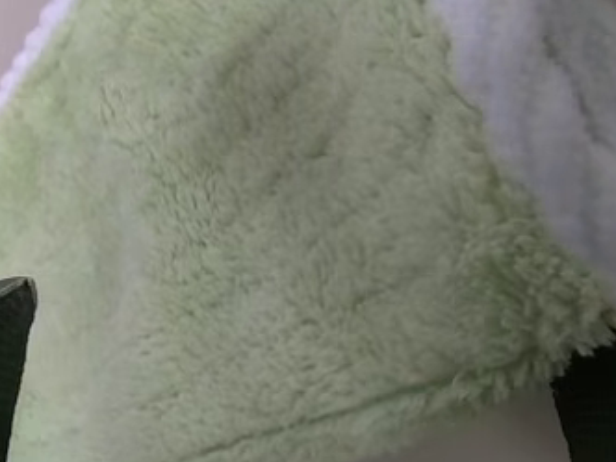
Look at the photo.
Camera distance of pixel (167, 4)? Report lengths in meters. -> about 0.115 m
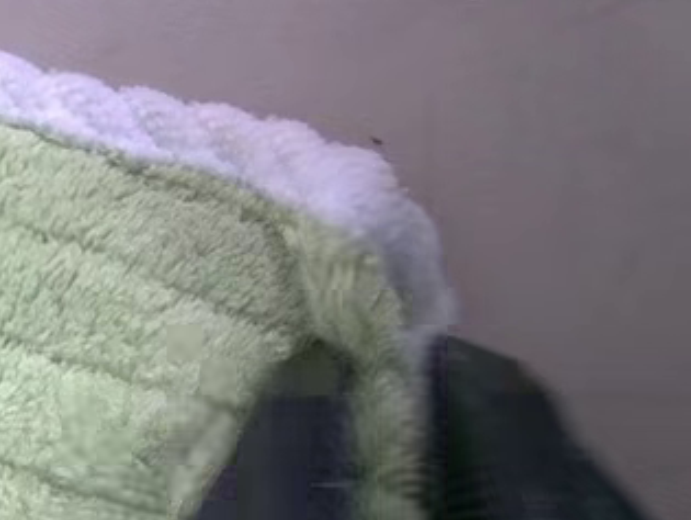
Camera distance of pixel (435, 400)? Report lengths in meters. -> about 0.088 m
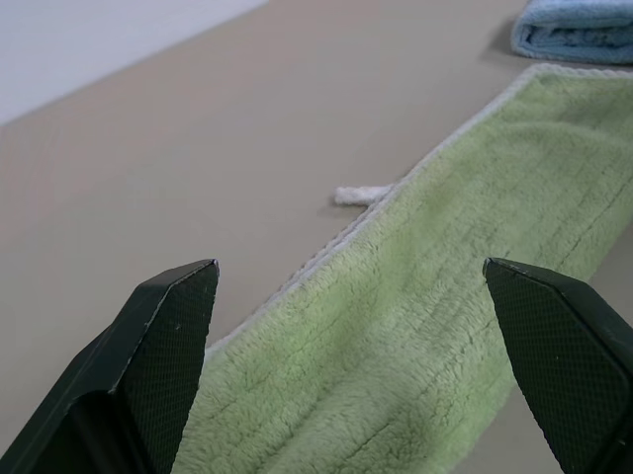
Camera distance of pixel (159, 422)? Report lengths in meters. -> about 0.067 m
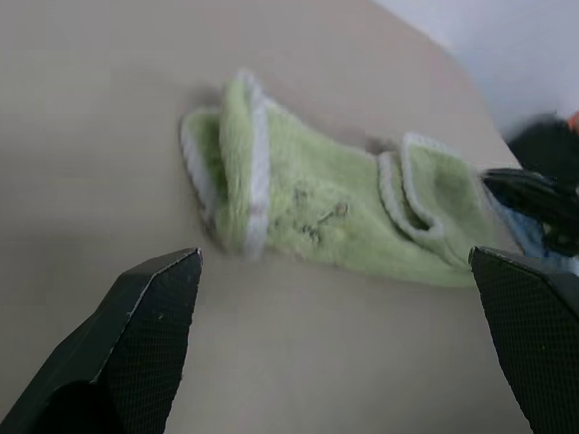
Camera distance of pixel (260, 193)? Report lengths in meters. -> about 0.181 m
